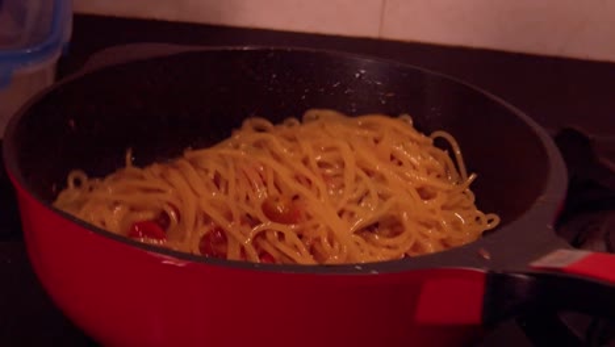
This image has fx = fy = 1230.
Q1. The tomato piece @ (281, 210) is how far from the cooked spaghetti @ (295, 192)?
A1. 0.8 in.

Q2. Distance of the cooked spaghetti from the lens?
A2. 24.3 in.

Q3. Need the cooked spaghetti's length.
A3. 8.2 in.

